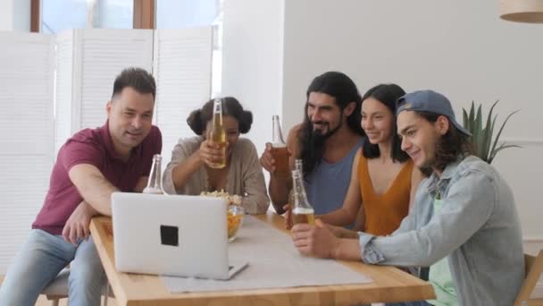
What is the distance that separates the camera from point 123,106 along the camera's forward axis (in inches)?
99.5

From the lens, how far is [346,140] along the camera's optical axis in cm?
284

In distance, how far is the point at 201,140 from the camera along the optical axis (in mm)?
2816

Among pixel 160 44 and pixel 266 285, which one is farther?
pixel 160 44

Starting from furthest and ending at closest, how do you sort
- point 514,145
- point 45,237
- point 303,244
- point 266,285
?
point 514,145
point 45,237
point 303,244
point 266,285

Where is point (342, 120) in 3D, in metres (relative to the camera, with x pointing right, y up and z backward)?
(0.30, 0.14, -2.82)

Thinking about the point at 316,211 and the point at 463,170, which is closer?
the point at 463,170

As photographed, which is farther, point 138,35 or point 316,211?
point 138,35

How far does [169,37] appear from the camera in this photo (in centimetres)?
435

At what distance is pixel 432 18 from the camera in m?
4.15

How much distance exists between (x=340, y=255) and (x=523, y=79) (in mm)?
3091

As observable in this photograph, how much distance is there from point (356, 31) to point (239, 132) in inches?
60.2

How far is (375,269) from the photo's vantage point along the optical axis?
161 centimetres

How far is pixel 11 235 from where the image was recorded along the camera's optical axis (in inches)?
176

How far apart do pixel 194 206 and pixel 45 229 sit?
127 centimetres

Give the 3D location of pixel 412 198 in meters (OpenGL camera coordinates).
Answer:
(0.50, -0.16, -2.32)

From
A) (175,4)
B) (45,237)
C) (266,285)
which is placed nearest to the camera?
(266,285)

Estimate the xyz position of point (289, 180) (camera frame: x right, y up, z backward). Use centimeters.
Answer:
(8, -12, -278)

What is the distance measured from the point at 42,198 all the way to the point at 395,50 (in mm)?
2569

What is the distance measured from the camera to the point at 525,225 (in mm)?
4262

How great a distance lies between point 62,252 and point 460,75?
9.18 feet

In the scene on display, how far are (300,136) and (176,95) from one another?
1693 millimetres

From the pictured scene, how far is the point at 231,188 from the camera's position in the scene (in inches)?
109
